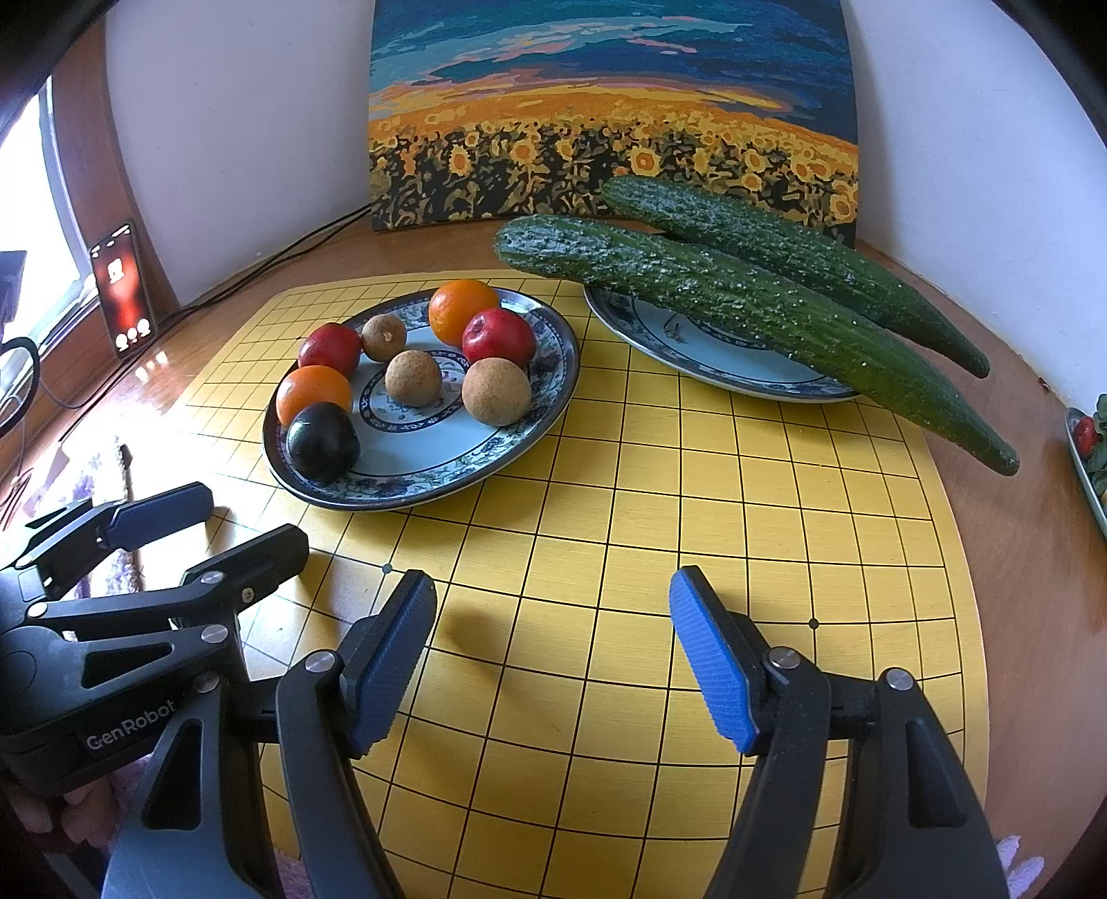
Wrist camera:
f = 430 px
Q: Exceeds 1 cm in width: the brown round fruit at x=493, y=388?
A: yes
Q: The brown round fruit at x=493, y=388 to the blue patterned plate at x=709, y=354, how far? Tell me briefly.
A: Just about 10.5 cm.
Q: Camera distance of the blue patterned plate at x=709, y=354? Tell me briefly.
A: 18.9 cm.
